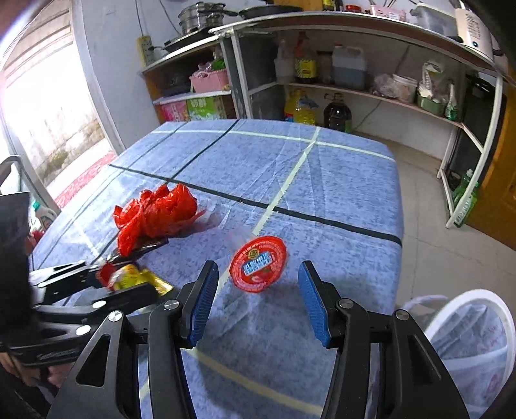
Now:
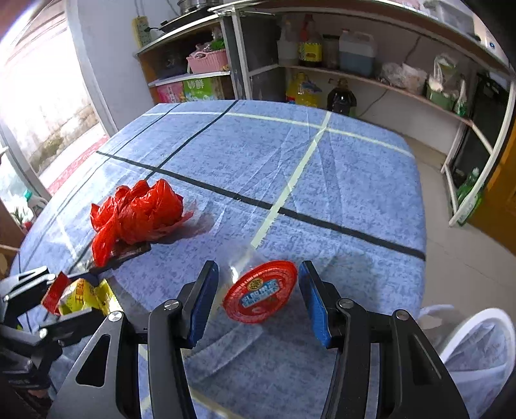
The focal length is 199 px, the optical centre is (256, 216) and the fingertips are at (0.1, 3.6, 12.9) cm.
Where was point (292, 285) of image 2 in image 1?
[283, 261]
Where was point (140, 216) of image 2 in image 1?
[163, 211]
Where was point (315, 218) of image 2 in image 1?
[303, 213]
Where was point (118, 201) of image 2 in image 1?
[143, 202]
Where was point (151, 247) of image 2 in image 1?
[169, 240]
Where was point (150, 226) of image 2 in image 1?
[171, 220]
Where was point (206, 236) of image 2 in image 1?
[215, 230]
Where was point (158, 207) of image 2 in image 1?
[179, 204]
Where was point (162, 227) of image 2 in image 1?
[181, 220]
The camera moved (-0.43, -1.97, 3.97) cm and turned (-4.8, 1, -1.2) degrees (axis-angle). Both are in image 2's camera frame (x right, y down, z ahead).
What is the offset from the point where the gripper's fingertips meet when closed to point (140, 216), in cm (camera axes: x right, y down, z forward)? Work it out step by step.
In image 1: (163, 211)
Lens distortion: significant, but it mostly cancels in the depth
Without the rotation = (163, 211) rotated by (4.8, -1, 1.2) degrees = (158, 192)
Shift in y = 192 - 216 = -24 px
Pixels from centre = 192 - 216 = -24 px
Depth = (focal length * move down - pixels from centre * move ahead) / shift = (199 * (-1.97) - (-24) * 3.97) / (-24) = (-392.03 - (-95.28)) / (-24) = -296.75 / (-24) = 12.4 cm
Right of the camera ~ -8.3 cm
Down from the camera ~ 0.0 cm
Offset = (right, down, depth) - fingertips = (-8.3, 0.0, 12.4) - (0.1, 3.6, 12.9) = (-8.4, -3.6, -0.5) cm
Is that point where the fingertips would close? no
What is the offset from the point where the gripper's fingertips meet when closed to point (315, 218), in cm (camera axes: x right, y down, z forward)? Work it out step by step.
In image 1: (303, 213)
Lens distortion: small
Without the rotation = (303, 213) rotated by (4.8, -1, 1.2) degrees = (300, 197)
Shift in y = 197 - 218 = -21 px
Pixels from centre = 197 - 216 = -19 px
Depth = (focal length * move down - pixels from centre * move ahead) / shift = (199 * (-1.97) - (-19) * 3.97) / (-21) = (-392.03 - (-75.43)) / (-21) = -316.6 / (-21) = 15.1 cm
Right of the camera = (x - centre x) * depth / focal length = (315 - 256) * 15.1 / 199 = 4.5 cm
Down from the camera = (y - centre y) * depth / focal length = (218 - 216) * 15.1 / 199 = 0.2 cm
Offset = (right, down, depth) - fingertips = (4.5, 0.2, 15.1) - (0.1, 3.6, 12.9) = (4.4, -3.4, 2.2) cm
Is that point where the fingertips would close? no
